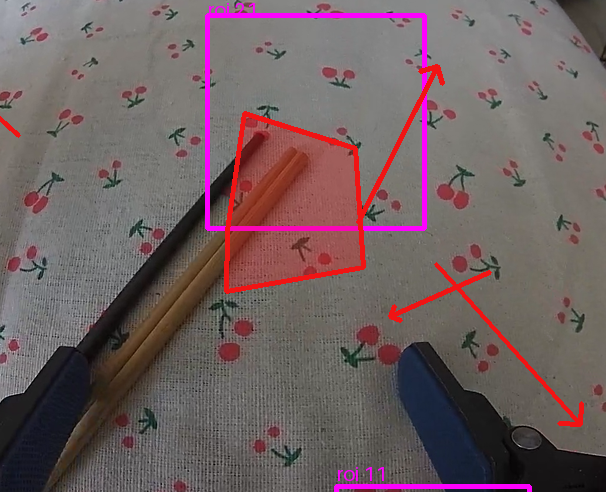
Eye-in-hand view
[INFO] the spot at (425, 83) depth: 17.1cm.
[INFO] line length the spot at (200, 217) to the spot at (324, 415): 7.3cm.
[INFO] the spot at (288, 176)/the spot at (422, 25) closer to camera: The spot at (288, 176).
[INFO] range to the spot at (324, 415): 11.5cm.
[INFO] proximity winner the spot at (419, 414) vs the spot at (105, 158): The spot at (419, 414).
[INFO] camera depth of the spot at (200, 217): 13.9cm.
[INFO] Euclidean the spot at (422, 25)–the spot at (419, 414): 17.6cm.
